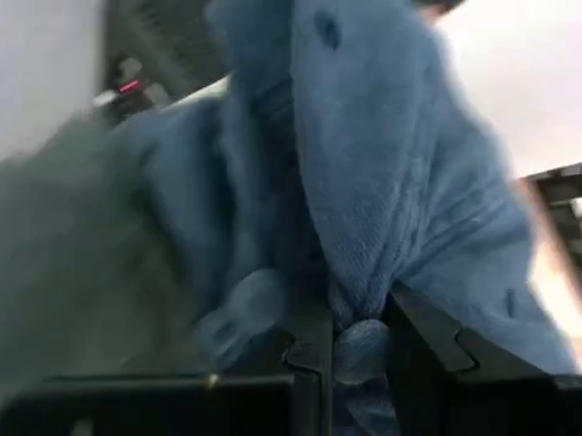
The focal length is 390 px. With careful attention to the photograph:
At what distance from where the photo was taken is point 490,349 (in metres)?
0.063

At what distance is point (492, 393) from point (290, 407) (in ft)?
0.087

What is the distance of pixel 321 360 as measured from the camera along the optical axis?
63 mm

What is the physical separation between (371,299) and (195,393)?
60 millimetres

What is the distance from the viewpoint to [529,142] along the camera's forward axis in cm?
29.1

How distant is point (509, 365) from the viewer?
0.058 m

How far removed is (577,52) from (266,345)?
27.3 centimetres

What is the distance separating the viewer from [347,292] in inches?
3.50

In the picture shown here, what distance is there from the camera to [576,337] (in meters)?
0.680

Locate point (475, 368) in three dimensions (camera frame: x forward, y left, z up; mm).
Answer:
(57, -28, -23)

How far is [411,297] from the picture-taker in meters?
0.089

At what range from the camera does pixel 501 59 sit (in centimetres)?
26.0

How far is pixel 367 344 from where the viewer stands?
85mm

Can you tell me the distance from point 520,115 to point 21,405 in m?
0.321

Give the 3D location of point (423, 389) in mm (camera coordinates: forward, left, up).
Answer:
(67, -24, -30)

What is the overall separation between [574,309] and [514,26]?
0.652 meters

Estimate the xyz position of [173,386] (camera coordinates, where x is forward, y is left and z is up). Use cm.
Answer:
(3.6, 1.1, -1.5)
